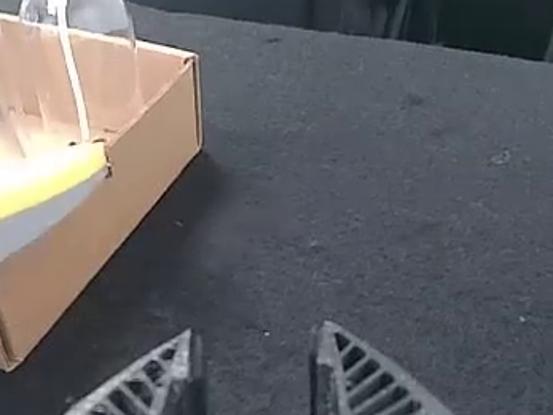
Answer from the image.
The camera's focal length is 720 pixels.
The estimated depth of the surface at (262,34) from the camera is 43.6 cm.
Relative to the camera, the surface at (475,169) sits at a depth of 33.2 cm.
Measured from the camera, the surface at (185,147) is 32.2 cm away.
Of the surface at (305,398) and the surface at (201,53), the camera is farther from the surface at (201,53).
